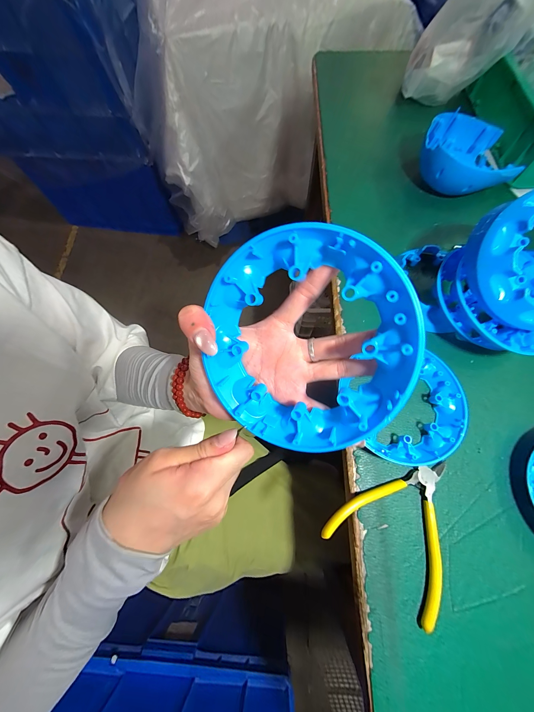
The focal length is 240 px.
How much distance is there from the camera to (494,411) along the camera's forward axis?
29.0 cm

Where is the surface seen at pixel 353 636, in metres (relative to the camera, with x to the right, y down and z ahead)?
(0.273, 0.890, 0.766)

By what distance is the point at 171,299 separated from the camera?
1.268 m

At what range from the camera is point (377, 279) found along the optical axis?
0.431 feet

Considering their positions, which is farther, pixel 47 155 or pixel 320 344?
pixel 47 155

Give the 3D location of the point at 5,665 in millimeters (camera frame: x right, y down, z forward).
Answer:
(-188, 222, 174)

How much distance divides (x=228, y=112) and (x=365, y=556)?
1231 millimetres

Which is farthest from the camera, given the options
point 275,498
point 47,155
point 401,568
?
point 47,155

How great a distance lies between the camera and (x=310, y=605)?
0.823 metres

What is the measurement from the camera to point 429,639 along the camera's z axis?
0.219 meters

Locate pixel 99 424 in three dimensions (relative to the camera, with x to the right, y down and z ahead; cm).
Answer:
(-21.9, 9.0, 31.6)

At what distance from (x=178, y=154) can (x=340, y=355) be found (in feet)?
3.401

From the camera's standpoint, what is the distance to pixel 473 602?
227mm

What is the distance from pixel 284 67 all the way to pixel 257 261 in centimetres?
107.1

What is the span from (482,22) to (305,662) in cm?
160.4

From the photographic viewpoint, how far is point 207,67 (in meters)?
0.743

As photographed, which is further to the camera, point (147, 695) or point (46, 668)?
point (147, 695)

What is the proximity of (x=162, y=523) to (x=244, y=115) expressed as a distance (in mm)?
1316

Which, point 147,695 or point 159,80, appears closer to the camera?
point 147,695

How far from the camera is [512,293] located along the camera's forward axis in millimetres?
230

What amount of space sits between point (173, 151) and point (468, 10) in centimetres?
81.3

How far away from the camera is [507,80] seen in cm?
42.6

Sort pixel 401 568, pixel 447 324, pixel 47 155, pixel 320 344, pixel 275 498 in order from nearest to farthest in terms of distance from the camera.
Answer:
pixel 320 344 < pixel 401 568 < pixel 447 324 < pixel 275 498 < pixel 47 155
